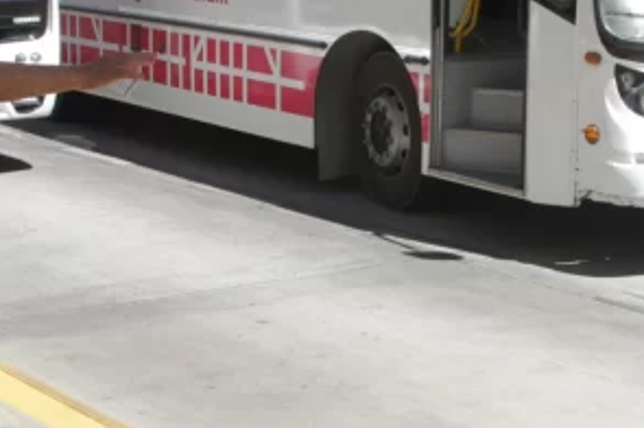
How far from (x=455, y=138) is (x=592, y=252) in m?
1.04

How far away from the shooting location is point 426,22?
34.0ft

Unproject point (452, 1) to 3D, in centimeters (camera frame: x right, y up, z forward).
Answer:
(75, 122, 1040)

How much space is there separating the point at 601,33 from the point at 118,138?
6.05m

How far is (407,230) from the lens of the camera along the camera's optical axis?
10.5 metres

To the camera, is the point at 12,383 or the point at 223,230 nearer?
the point at 12,383

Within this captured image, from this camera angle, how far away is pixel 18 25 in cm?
1184

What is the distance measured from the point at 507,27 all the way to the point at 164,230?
2301 mm

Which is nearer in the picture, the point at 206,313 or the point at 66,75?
the point at 66,75

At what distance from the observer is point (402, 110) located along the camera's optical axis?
10713 mm

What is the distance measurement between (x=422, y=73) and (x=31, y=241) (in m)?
2.42

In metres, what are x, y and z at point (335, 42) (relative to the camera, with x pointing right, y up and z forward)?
(0.08, 1.06, 11.16)

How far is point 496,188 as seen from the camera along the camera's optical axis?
996 cm

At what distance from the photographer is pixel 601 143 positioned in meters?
9.17

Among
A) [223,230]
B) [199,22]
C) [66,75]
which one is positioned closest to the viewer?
[66,75]

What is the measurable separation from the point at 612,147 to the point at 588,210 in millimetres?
2256

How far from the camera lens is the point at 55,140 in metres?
14.3

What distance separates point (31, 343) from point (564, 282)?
2.81 m

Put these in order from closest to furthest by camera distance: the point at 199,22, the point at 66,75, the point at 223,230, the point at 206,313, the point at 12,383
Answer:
the point at 66,75 → the point at 12,383 → the point at 206,313 → the point at 223,230 → the point at 199,22

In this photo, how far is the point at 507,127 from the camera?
10.3 metres

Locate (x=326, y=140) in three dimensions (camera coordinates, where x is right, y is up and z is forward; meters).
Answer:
(0.03, 0.46, 11.32)

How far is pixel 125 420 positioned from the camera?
267 inches
